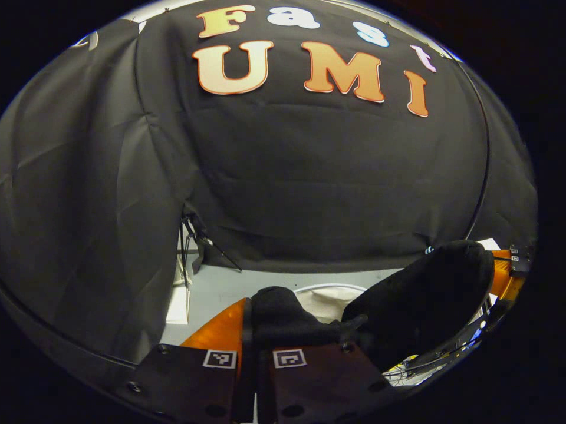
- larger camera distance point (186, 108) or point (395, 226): point (395, 226)
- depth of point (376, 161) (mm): 727
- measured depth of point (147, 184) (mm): 628
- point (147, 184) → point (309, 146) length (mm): 687
